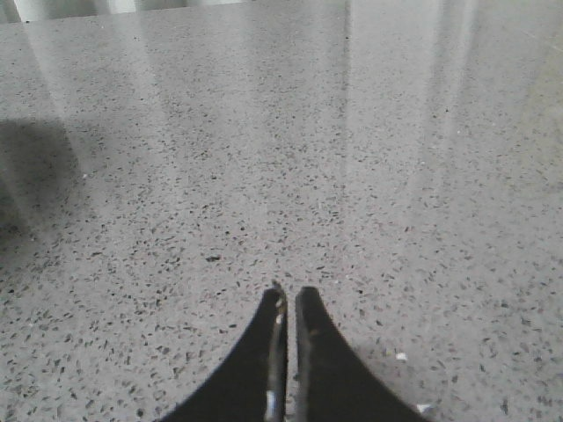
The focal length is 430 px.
Taking depth into account, what's the distance between the spot at (499,116) and the spot at (237,165) (centimetres)?
Answer: 17.6 cm
Taking depth into account, what's the distance between the spot at (267,338) and the spot at (376,204) (centimetres)?
Answer: 14.3 cm
Taking depth into account, what's the distance between the spot at (460,70) and the spot at (169,403) (centimetres)?
Answer: 32.8 cm
Depth estimate for the spot at (376,204), please. Answer in centimetres.
Answer: 21.8 cm
How far is the spot at (499,116) from where the picture was taken (centimetres)?
Answer: 28.6 cm
closer to camera: the spot at (169,403) or the spot at (267,338)?
Answer: The spot at (267,338)
